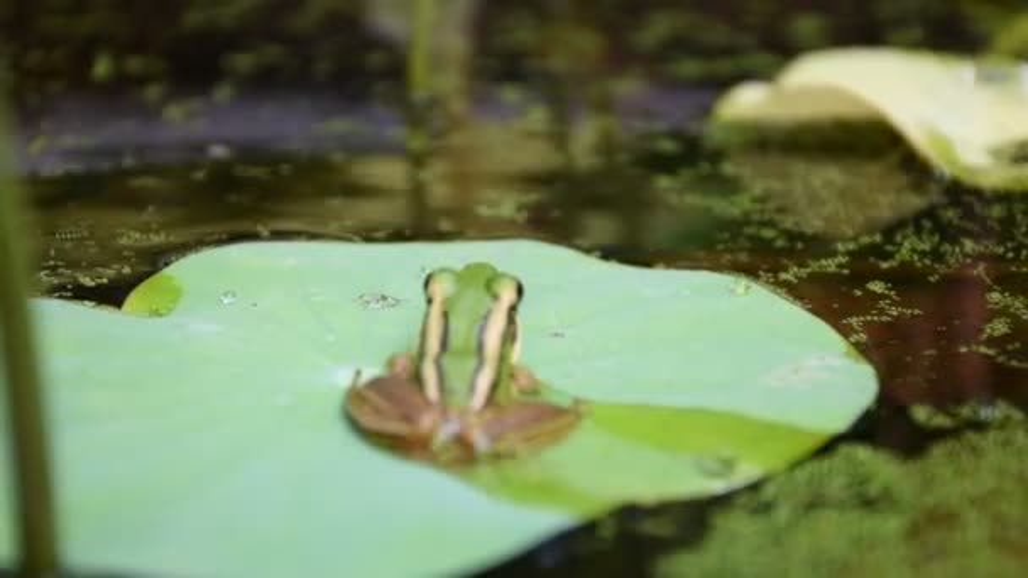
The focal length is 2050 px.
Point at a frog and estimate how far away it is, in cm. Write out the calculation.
Location: (462, 377)
Edge pixels: (413, 455), (521, 283)
Size in pixels = √((521 − 413)² + (455 − 283)²) = 203 px
True size ≈ 3.6 cm
Depth = focal length × true size / size in pixels = 2050 × 3.6 / 203 = 36.4 cm
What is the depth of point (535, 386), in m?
0.379
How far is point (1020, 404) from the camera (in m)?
0.391
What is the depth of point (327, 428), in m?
0.365
